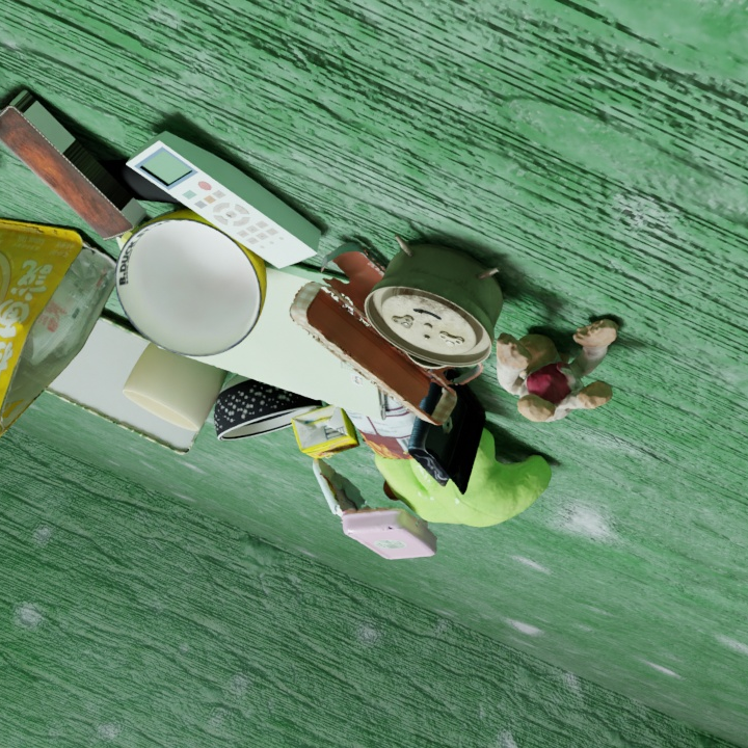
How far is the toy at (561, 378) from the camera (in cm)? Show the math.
Edge pixels: (496, 340), (615, 340)
Physical size ≈ 8.6 cm
Apparent size = 615 - 496 = 119 px
Focal length ≈ 950 px
Depth = focal length × physical size / apparent size = 950 × 8.6 / 119 = 68.7 cm
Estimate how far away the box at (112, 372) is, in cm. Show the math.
Edge pixels: (59, 374), (195, 442)
Physical size ≈ 18.5 cm
Apparent size = √((195 - 59)² + (442 - 374)²) = 152 px
Depth = focal length × physical size / apparent size = 950 × 18.5 / 152 = 115.6 cm
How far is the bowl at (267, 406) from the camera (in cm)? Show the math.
Edge pixels: (214, 425), (322, 402)
Physical size ≈ 12.2 cm
Apparent size = √((322 - 214)² + (425 - 402)²) = 110 px
Depth = focal length × physical size / apparent size = 950 × 12.2 / 110 = 105.4 cm
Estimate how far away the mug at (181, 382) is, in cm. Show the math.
Edge pixels: (132, 367), (214, 404)
Physical size ≈ 10.0 cm
Apparent size = √((214 - 132)² + (404 - 367)²) = 90 px
Depth = focal length × physical size / apparent size = 950 × 10.0 / 90 = 105.6 cm
